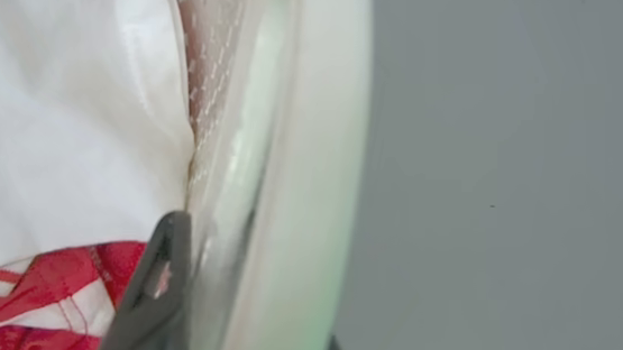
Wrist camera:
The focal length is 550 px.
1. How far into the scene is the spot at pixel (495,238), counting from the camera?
About 43.7 centimetres.
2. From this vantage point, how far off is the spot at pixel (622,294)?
That's 45.5 centimetres.
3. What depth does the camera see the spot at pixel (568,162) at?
45.7 centimetres.
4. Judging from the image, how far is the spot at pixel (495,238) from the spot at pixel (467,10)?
17.1 centimetres
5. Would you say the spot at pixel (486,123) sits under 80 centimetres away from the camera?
Yes.
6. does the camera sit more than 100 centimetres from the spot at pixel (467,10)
No.
